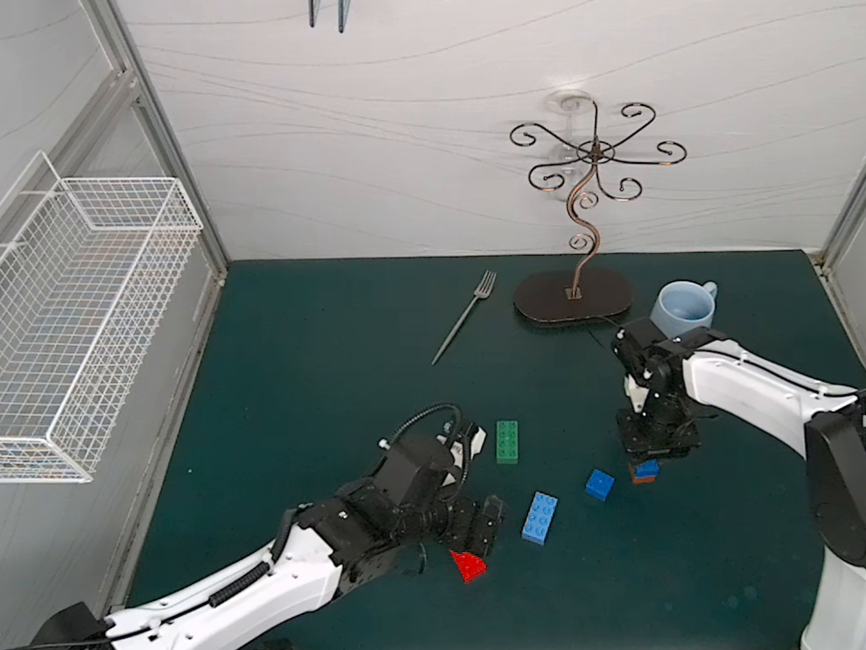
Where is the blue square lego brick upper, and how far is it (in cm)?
(600, 483), 92.7 cm
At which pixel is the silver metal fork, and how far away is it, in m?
(486, 285), 1.193 m
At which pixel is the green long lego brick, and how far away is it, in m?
(506, 431), 0.982 m
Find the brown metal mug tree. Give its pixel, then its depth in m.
(559, 297), 1.168 m
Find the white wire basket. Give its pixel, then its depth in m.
(19, 367), 0.688 m
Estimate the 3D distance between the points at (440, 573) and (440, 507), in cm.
19.3
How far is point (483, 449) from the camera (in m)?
0.78
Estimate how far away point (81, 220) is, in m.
0.81
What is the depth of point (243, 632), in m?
0.50
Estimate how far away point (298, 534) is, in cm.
57.5
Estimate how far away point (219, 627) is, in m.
0.47
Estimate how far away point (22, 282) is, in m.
0.71
